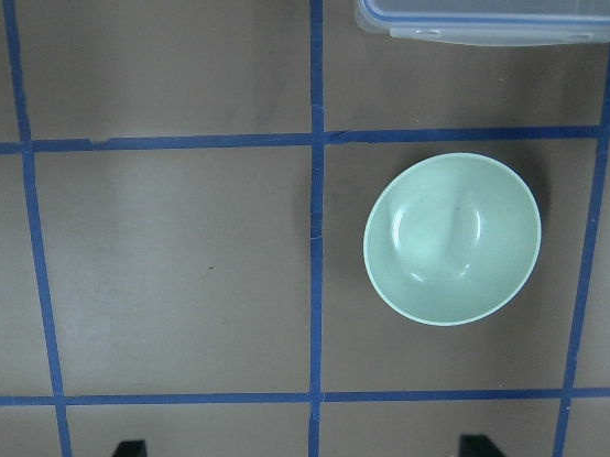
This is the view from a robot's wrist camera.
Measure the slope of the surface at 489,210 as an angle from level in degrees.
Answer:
55 degrees.
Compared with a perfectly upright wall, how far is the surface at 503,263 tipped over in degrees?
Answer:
25 degrees.
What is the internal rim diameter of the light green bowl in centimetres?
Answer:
12.6 cm.
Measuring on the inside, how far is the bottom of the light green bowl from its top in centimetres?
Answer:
5.2 cm.
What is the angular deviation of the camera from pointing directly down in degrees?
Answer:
12 degrees.
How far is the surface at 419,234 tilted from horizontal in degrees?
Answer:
1 degree.
